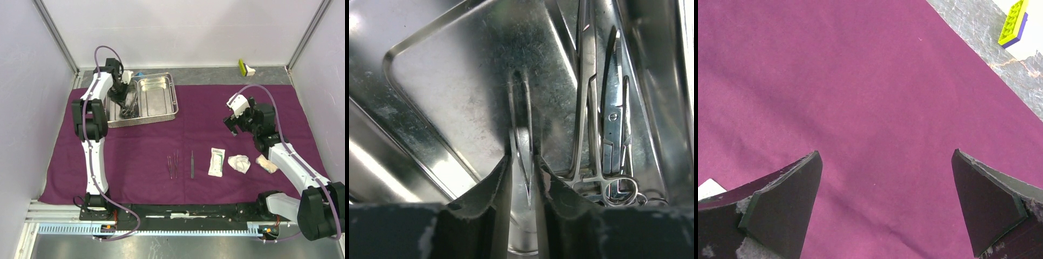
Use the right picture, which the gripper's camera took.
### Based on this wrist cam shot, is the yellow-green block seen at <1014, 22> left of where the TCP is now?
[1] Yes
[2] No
2

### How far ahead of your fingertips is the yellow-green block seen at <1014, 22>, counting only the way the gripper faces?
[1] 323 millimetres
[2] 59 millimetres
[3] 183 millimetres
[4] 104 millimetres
1

